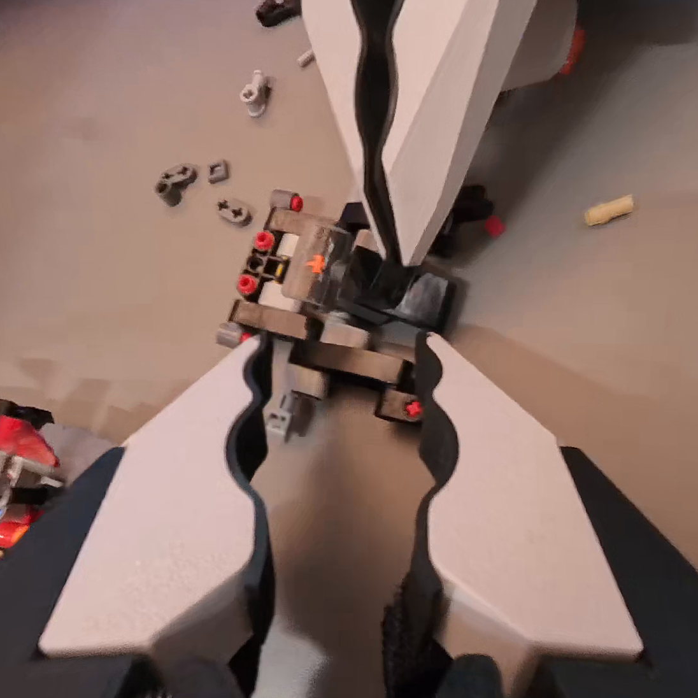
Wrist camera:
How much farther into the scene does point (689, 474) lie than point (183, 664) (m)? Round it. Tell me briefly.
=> 0.07 m more distance.
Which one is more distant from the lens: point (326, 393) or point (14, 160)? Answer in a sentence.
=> Point (14, 160) is farther.
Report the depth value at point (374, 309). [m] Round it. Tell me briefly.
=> 0.15 m, roughly.
